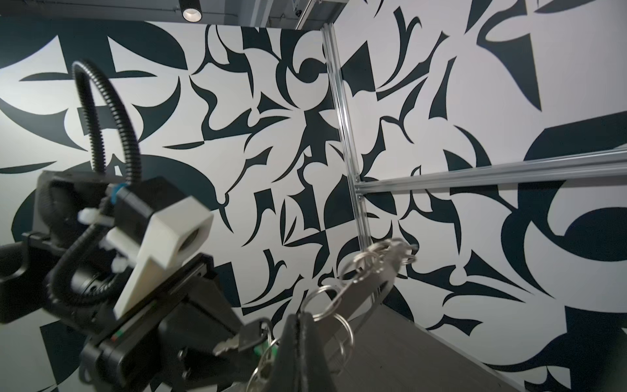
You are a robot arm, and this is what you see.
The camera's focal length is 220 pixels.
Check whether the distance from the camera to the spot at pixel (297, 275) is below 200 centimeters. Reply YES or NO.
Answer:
YES
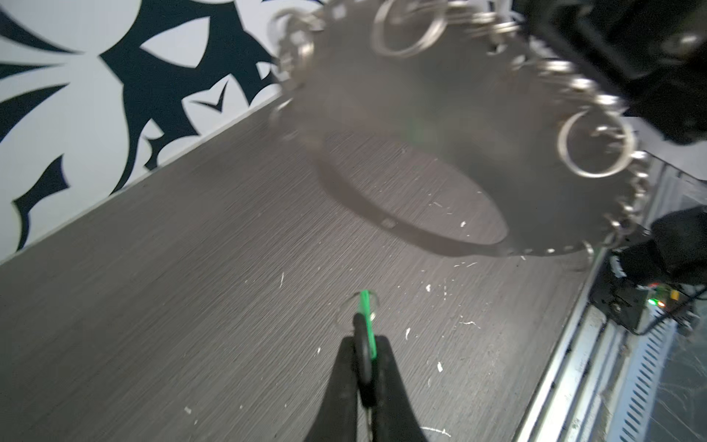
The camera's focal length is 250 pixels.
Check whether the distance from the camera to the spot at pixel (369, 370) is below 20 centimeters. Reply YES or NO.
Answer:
YES
